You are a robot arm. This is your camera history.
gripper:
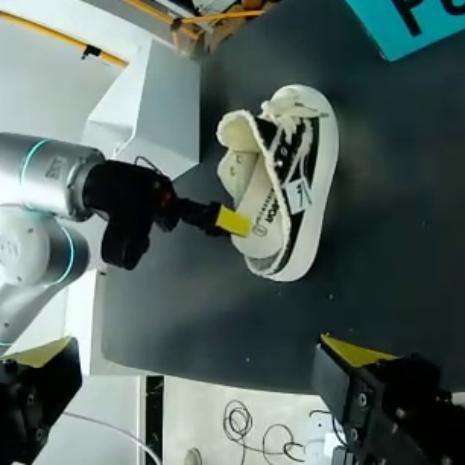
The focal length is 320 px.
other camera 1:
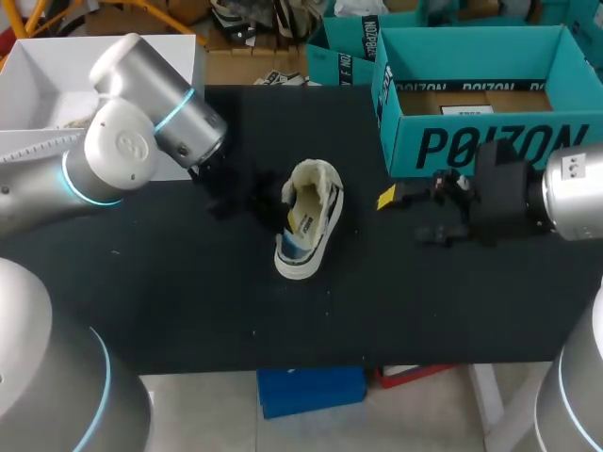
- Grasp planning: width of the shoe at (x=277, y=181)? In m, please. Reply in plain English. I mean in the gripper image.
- About 0.131 m across.
